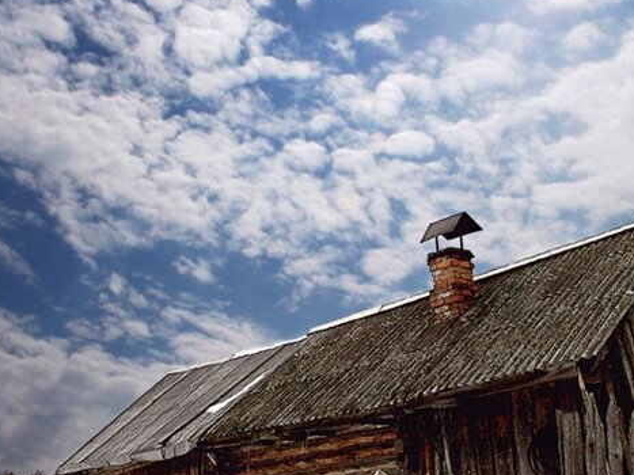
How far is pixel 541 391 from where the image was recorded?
37.1ft

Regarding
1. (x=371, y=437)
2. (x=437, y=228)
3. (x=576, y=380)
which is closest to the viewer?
(x=576, y=380)

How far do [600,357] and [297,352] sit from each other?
7726mm

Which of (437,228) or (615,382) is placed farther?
(437,228)

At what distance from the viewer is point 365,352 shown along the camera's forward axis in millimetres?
15257

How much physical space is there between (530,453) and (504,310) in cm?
306

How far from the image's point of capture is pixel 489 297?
14741 mm

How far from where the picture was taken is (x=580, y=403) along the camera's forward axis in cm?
1101

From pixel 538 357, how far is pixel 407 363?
2.99m

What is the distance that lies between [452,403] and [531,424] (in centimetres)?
109

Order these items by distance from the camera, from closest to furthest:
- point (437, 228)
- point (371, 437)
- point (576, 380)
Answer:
1. point (576, 380)
2. point (371, 437)
3. point (437, 228)

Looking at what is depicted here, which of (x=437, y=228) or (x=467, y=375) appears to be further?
(x=437, y=228)

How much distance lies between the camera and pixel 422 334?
1466 centimetres

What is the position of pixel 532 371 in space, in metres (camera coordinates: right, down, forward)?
(2.47, 1.53, 10.54)

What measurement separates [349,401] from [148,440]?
495 cm

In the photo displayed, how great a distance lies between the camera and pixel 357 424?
13.3 metres

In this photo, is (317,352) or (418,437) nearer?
(418,437)

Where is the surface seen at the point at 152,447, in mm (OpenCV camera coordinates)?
(-2726, 3492, 15454)

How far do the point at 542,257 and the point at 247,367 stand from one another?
7.19m

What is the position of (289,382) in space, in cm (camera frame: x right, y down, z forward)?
(-45, 244, 1566)

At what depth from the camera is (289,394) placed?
588 inches

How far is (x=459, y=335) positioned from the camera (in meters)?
13.6

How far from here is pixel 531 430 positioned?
11153mm
